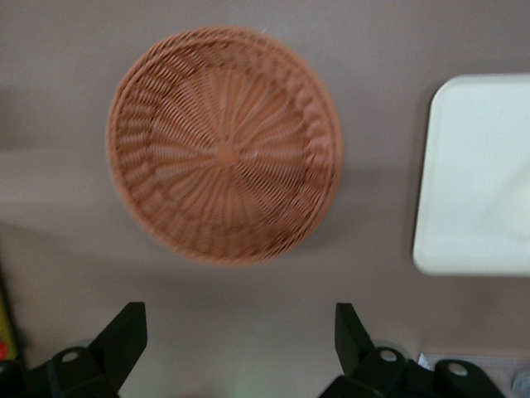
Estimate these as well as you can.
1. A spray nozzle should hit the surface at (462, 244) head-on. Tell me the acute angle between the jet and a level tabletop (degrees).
Around 90°.
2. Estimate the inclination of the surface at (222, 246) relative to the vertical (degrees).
Around 37°.
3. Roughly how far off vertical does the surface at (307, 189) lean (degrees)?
Around 33°.
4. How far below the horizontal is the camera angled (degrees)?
Around 73°.
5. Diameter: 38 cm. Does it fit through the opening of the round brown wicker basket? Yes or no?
No.
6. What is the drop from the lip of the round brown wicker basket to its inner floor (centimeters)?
Around 5 cm.
